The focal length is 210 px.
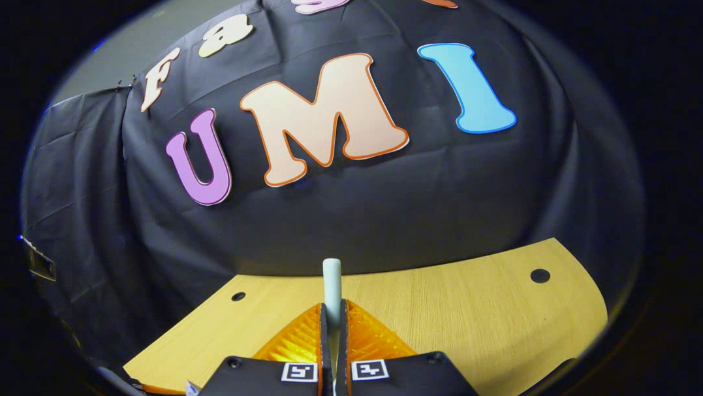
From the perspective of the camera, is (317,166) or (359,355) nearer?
(359,355)

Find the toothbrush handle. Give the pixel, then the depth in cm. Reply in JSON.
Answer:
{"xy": [331, 276], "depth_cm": 13.3}

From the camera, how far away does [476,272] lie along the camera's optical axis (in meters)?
0.41

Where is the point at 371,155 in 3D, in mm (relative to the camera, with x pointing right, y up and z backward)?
(46, 111, -474)

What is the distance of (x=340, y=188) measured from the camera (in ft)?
1.66

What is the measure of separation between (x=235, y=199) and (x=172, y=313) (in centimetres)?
73.1

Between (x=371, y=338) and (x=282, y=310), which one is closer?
(x=371, y=338)

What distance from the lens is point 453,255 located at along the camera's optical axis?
1.618ft

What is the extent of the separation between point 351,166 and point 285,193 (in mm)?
191

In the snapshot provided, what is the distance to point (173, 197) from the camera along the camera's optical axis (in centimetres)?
53.4

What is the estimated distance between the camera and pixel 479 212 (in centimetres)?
44.7

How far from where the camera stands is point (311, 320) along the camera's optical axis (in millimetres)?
98

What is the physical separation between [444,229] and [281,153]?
18.12 inches

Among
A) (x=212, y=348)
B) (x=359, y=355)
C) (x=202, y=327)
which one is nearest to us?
(x=359, y=355)

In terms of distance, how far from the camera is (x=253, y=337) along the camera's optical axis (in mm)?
351

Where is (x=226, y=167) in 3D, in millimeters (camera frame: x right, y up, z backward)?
(-335, 101, -490)

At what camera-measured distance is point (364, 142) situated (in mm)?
468

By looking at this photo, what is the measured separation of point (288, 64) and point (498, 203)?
2.240 ft
